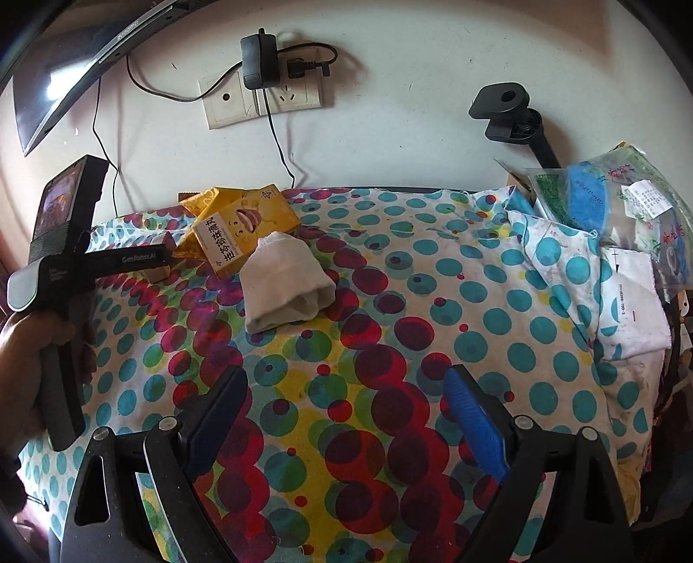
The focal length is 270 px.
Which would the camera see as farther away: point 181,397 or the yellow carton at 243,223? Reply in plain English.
Probably the yellow carton at 243,223.

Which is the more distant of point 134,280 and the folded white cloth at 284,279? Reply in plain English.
I think point 134,280.

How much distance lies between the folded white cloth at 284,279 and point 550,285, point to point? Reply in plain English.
Roughly 216 mm in a straight line.

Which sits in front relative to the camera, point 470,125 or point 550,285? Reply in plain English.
Going with point 550,285.

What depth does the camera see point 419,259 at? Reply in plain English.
Looks like 233 mm.

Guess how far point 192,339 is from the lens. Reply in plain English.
The camera is 193 mm from point 192,339.

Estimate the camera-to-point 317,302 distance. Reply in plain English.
Depth: 185 mm.

